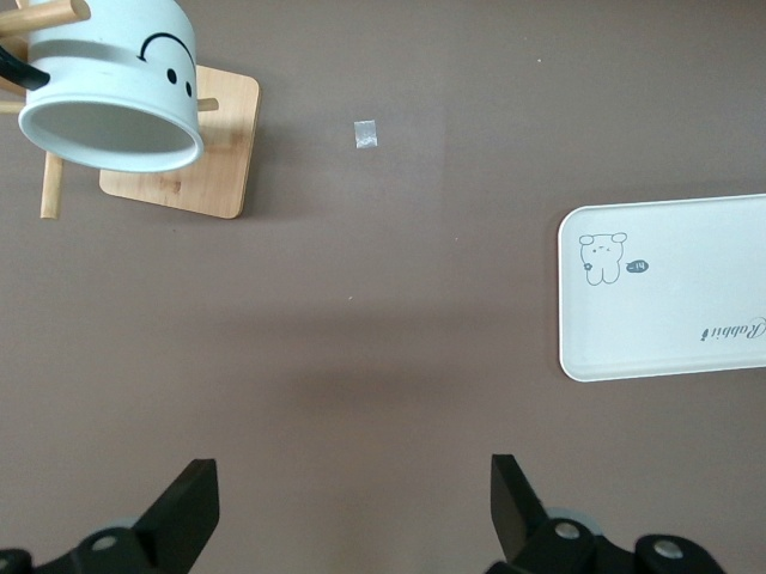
fingertip offset to the cup at (110, 78) = 135 millimetres left, 167 millimetres up, 92 millimetres forward.
the wooden peg at (54, 164) lateral offset = 207 millimetres left.
